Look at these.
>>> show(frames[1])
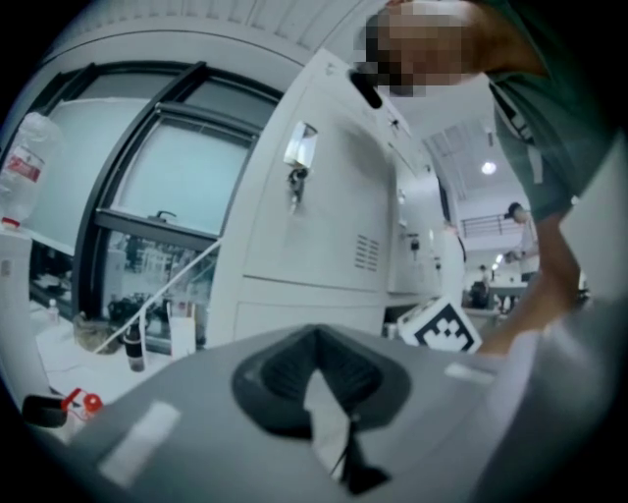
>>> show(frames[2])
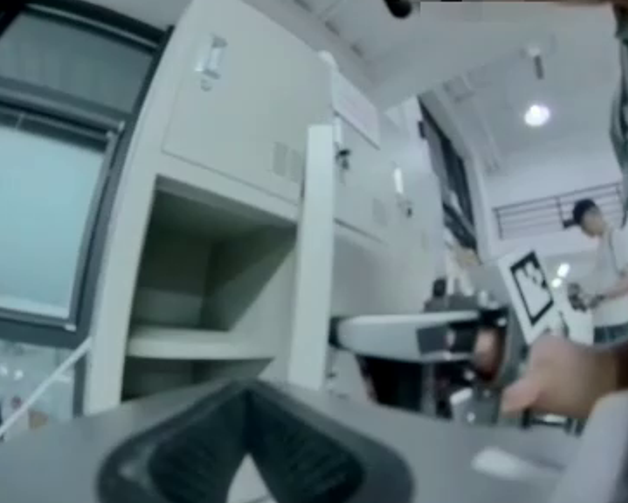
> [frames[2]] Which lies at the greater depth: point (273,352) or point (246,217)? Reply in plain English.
Point (246,217) is the more distant one.
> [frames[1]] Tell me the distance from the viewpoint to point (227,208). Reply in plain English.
Approximately 75.6 centimeters.
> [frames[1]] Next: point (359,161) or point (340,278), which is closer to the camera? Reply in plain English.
Point (340,278) is in front.
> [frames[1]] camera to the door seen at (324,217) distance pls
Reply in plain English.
Around 22.4 centimeters.
